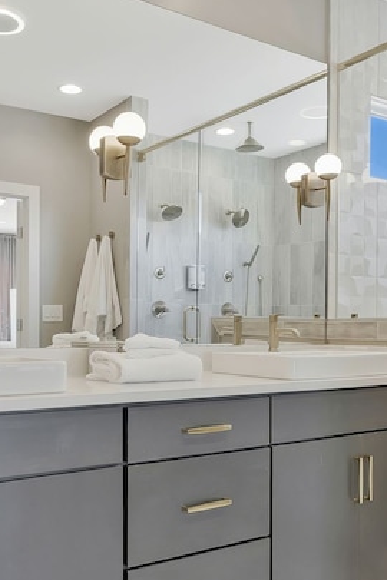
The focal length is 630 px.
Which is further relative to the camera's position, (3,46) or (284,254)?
(284,254)

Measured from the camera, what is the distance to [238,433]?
1803 mm

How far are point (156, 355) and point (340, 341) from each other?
3.83 feet

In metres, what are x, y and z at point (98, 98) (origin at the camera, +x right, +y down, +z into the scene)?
(-0.33, -0.65, 2.22)

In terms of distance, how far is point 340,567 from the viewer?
2.01 metres

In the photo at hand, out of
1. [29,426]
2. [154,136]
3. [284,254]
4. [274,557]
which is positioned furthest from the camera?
[284,254]

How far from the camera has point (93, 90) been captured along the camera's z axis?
222cm

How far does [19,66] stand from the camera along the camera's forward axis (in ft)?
6.82

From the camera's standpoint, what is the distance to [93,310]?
2.16 meters

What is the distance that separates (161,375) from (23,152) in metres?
0.86

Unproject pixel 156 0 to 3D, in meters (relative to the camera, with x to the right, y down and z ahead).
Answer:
(-0.14, -1.04, 2.42)

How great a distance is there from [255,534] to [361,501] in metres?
0.47

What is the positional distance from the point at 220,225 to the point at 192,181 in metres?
0.21

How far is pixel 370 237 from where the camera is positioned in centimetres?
300

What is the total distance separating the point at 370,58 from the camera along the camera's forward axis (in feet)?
9.90

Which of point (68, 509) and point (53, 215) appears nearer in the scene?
point (68, 509)

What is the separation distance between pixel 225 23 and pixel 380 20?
948 mm

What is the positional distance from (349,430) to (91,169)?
1227 mm

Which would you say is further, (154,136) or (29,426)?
(154,136)

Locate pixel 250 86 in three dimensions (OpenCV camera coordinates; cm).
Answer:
(23, -82, 269)

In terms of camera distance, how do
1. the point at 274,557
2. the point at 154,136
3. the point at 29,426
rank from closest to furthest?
the point at 29,426
the point at 274,557
the point at 154,136

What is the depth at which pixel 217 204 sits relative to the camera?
8.38ft

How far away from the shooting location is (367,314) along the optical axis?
114 inches
